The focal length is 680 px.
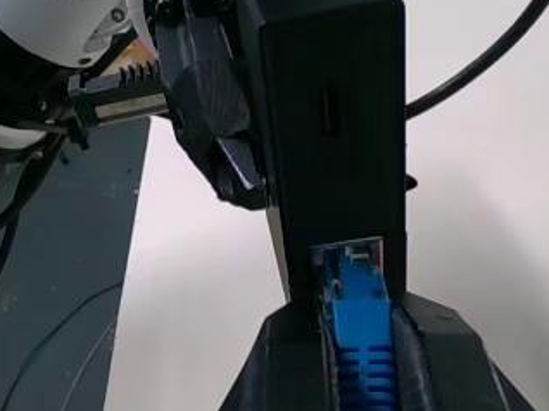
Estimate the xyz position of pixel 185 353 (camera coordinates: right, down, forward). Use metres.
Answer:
(-0.050, 0.083, 0.380)

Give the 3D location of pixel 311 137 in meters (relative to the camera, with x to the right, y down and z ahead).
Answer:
(0.005, -0.009, 0.093)

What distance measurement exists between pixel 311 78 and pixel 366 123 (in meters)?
0.01

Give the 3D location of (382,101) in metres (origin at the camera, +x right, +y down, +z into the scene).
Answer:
(0.014, -0.014, 0.091)

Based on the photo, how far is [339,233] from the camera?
0.331 feet

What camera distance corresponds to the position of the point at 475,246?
0.35m

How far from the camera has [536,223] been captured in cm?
35.0

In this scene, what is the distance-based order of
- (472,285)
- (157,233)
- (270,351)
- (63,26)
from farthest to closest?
(157,233) > (472,285) > (63,26) > (270,351)

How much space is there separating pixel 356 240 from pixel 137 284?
358mm

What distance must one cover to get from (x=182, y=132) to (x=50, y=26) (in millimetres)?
139

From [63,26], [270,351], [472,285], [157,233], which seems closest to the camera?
[270,351]

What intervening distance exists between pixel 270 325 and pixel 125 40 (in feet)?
0.69

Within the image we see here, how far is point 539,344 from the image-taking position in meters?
0.30

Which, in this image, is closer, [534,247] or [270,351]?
[270,351]

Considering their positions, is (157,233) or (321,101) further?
(157,233)

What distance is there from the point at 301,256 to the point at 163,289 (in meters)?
0.34

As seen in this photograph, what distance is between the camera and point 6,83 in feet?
0.87

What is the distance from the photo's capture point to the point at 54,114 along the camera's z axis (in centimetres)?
27.7

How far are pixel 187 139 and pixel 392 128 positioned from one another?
0.165 feet

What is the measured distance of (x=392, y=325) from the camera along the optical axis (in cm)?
8.4

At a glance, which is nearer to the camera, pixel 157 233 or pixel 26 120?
pixel 26 120

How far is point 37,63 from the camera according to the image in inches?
10.23

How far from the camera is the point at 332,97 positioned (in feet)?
0.30
